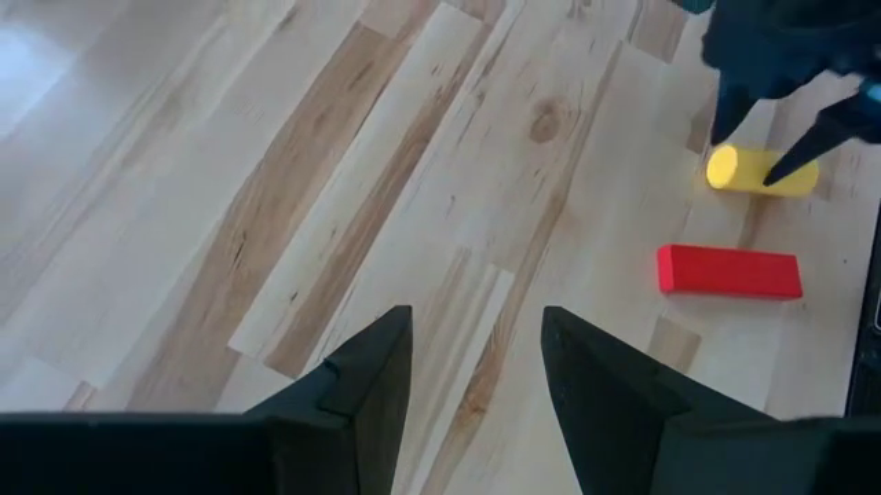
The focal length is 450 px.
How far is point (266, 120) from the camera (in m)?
0.29
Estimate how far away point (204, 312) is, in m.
0.25
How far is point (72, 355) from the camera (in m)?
0.24
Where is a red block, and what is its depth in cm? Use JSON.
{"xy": [698, 270], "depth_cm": 28.1}
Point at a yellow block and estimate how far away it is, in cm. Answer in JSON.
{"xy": [738, 167], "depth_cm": 29.2}
